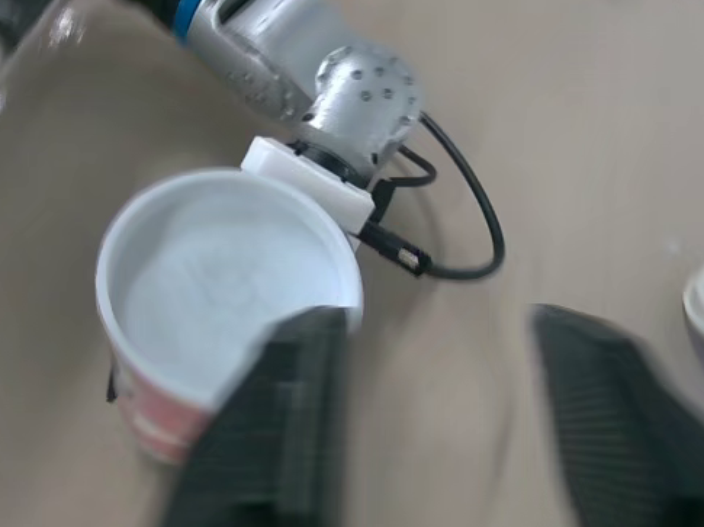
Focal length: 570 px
(1) How far off is the spot at 304,177 from whoever took this picture, in centimetres?
Solution: approx. 20.9cm
(2) what depth is the spot at 293,89 at
(in centimetres)
Solution: approx. 26.3cm
(3) Given 17cm, is the spot at 697,340 nearer the camera than that?
Solution: no
